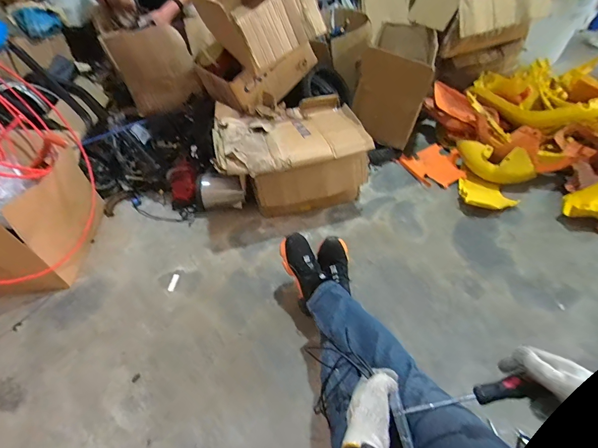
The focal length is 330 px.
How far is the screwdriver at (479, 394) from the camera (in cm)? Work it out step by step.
Edge pixels: (405, 408), (547, 391)
Physical span across the line of sight: about 20.9 cm
Span in pixels = sqrt((547 - 405)^2 + (408 - 391)^2) = 143 px
Depth = focal length * physical span / span in pixels = 330 * 20.9 / 143 = 48.2 cm
